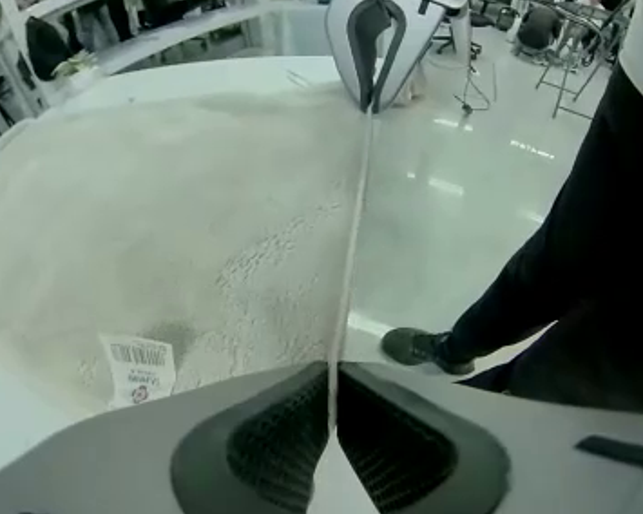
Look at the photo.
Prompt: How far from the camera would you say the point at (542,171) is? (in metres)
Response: 1.35 meters

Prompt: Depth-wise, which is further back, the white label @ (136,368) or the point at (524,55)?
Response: the point at (524,55)

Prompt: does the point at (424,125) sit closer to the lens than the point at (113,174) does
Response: no

